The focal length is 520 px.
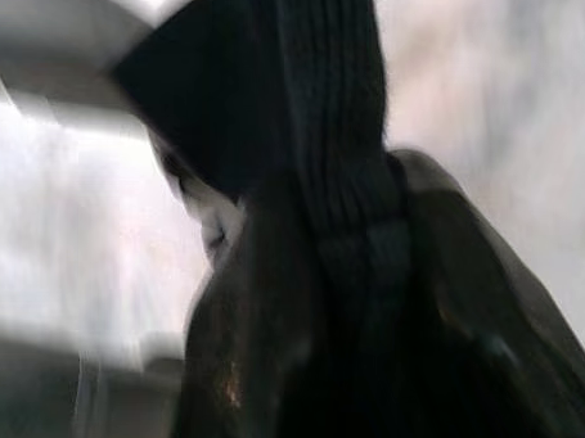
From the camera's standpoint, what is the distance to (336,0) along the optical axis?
2.56 inches

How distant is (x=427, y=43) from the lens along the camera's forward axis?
0.925m

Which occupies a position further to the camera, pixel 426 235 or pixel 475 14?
pixel 475 14

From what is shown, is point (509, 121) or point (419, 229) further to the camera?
point (509, 121)

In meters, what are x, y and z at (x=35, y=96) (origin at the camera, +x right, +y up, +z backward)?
(-0.161, 0.076, -0.316)

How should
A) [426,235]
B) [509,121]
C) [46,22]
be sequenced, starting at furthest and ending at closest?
[509,121], [46,22], [426,235]

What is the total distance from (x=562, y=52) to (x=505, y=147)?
21.0 cm

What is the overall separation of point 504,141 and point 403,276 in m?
0.891

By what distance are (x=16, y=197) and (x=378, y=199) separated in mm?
1048

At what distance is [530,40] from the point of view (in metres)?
0.908

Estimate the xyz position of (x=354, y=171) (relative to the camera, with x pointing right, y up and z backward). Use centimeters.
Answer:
(0.8, 0.6, -7.0)

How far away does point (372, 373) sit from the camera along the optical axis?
6.9 centimetres

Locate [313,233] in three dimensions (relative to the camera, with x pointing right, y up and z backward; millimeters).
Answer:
(3, -2, -72)

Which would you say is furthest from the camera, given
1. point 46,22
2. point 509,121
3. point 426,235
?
point 509,121

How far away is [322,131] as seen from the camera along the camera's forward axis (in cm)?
7.0

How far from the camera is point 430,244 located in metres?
0.066

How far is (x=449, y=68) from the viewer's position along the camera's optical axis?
91.1 centimetres

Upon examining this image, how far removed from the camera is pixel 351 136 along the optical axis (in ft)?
0.227

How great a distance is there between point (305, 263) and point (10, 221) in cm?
103.7

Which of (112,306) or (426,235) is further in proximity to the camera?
(112,306)

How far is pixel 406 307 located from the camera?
0.067 meters

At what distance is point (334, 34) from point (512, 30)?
3.237ft

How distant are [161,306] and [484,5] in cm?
78.5
